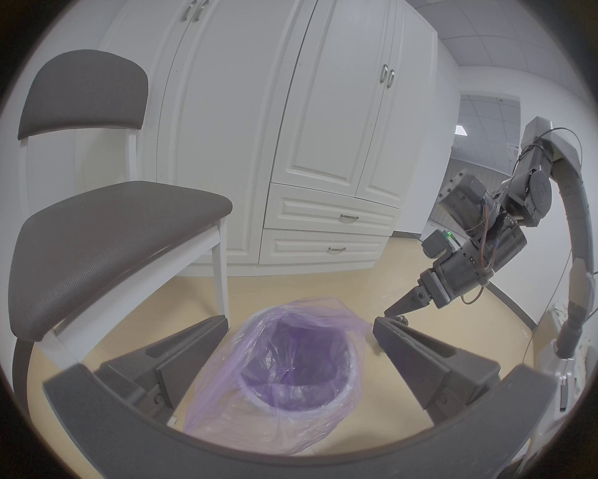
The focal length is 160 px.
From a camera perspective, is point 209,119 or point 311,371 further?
point 209,119

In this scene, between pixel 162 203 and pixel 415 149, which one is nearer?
pixel 162 203

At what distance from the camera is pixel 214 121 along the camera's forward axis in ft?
1.309

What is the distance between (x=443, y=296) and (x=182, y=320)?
68.8 centimetres

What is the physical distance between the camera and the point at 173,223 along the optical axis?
0.546 ft

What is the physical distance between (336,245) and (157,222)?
761mm

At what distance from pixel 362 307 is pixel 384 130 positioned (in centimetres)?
83.4

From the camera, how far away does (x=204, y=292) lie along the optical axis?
0.592 meters

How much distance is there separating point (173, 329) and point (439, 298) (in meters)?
0.683

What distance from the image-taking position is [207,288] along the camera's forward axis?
611 mm

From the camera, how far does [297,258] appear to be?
2.553 ft

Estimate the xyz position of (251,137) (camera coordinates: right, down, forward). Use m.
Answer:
(-0.153, -0.337, 0.463)

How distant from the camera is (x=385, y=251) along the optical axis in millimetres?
1370

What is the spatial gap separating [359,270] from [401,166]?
66.6 centimetres

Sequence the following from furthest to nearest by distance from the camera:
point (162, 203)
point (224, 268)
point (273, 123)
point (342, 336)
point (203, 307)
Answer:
point (203, 307)
point (273, 123)
point (224, 268)
point (342, 336)
point (162, 203)

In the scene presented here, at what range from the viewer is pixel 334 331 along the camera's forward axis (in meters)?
0.303

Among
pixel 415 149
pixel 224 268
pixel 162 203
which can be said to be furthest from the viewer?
pixel 415 149

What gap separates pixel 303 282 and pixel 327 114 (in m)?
0.740

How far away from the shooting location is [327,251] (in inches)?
32.41

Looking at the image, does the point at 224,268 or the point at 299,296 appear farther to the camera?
the point at 299,296

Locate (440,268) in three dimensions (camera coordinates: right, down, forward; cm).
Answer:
(19.2, 3.8, 17.3)

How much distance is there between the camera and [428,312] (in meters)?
0.742

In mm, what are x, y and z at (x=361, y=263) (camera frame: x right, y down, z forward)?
(399, 150, 980)
